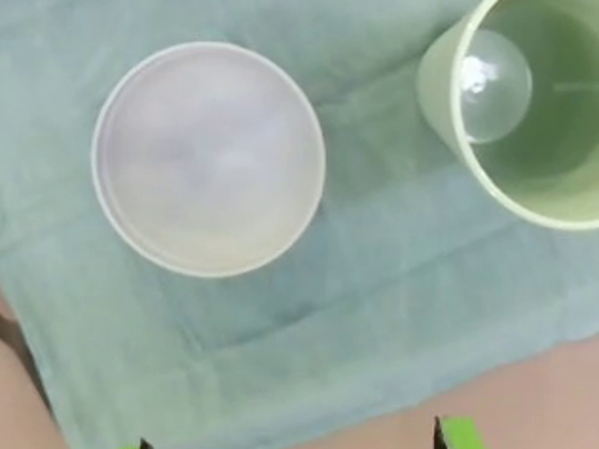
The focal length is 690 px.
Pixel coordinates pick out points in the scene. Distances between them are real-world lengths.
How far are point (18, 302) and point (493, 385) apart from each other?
0.30 meters

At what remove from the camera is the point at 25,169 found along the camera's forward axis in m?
0.36

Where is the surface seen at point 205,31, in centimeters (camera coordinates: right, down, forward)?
(-4.8, -10.1, 34.7)

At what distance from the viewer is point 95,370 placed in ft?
1.26

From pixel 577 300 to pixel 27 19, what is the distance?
14.33 inches

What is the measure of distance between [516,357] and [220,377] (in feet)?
0.61

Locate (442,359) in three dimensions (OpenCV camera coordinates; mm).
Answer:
(89, 83, 414)

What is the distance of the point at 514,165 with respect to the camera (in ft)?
1.16

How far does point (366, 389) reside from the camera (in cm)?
41.6

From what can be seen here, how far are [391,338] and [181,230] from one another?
0.457 feet

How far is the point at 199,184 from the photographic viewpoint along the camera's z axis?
0.36m

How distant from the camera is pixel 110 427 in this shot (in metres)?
0.39

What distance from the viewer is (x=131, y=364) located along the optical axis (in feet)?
1.26

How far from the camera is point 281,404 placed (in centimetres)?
41.0

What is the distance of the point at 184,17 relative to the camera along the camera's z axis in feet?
1.13

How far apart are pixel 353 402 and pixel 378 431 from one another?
2.8cm

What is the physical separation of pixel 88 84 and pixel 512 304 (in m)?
0.28

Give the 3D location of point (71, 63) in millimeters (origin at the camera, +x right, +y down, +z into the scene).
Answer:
(-122, -87, 349)
